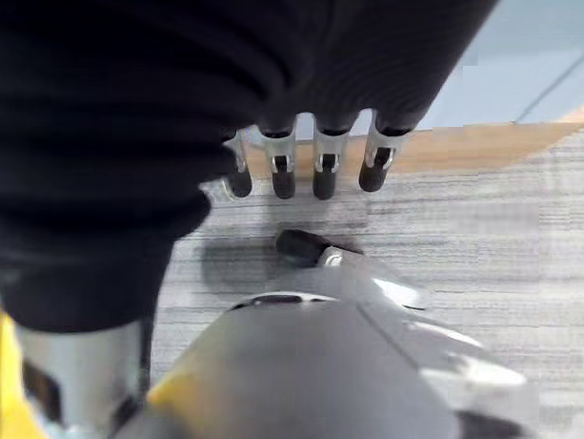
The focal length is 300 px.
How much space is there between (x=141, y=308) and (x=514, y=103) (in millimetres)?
463

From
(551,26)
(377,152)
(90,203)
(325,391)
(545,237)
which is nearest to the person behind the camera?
(90,203)

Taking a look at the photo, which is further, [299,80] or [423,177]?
[423,177]

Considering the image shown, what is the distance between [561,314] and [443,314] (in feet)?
0.65

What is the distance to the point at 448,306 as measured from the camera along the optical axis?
56.7cm

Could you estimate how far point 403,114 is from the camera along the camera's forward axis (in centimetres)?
11.0

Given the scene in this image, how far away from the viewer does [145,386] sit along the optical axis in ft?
0.23

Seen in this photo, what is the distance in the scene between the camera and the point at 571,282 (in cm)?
55.0

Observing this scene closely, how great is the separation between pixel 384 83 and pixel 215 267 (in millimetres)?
589

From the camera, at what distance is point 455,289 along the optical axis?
22.45 inches

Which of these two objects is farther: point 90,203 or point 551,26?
point 551,26

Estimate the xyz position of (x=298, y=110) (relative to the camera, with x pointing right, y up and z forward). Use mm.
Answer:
(2, 35, 99)

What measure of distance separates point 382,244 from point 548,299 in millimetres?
299

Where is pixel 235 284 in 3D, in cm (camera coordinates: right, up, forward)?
(-11.8, -13.6, 61.7)

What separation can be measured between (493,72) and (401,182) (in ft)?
0.97

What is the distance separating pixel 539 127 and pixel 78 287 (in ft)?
1.82

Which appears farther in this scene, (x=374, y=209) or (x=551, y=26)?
(x=374, y=209)

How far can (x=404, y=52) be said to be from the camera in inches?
3.08

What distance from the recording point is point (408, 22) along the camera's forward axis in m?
0.07

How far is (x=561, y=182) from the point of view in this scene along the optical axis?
1.888 ft

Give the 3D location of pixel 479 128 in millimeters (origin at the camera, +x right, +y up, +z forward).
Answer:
(266, 128, 447)

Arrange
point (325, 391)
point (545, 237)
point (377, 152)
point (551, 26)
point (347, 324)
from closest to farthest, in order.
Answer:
point (325, 391) < point (347, 324) < point (377, 152) < point (551, 26) < point (545, 237)

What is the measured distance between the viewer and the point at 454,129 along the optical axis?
0.45 metres
